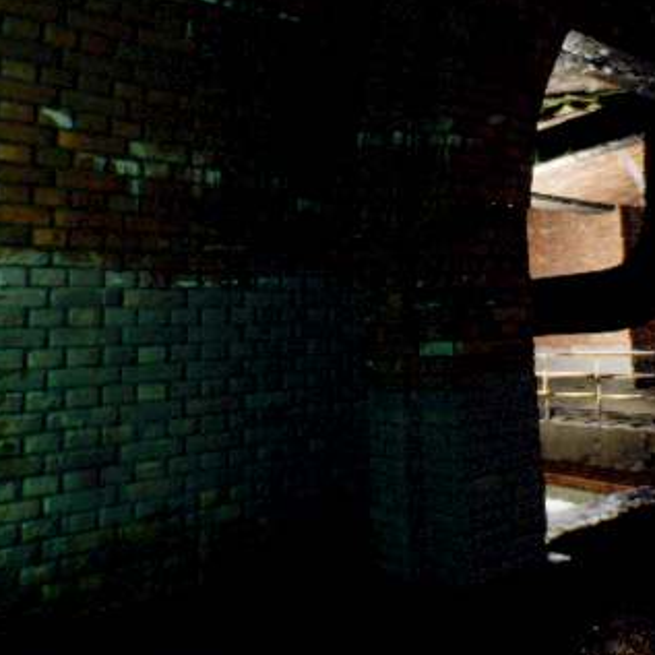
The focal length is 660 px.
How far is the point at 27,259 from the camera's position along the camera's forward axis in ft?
10.5

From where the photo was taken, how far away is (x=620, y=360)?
44.7ft

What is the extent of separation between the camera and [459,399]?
360 centimetres

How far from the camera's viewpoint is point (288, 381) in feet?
12.6

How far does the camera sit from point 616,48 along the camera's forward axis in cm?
558

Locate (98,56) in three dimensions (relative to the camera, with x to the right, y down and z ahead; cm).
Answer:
(-108, -132, 322)

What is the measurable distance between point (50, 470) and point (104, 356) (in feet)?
1.76

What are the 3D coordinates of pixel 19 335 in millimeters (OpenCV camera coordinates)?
(-1331, 4, 3180)

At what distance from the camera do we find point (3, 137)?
3098 millimetres

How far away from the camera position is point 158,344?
3.49 m

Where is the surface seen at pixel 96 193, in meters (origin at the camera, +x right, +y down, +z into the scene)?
(-1.08, -0.67, 3.31)

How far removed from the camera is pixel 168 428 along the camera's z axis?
351cm

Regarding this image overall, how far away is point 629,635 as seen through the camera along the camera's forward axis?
3.79 m
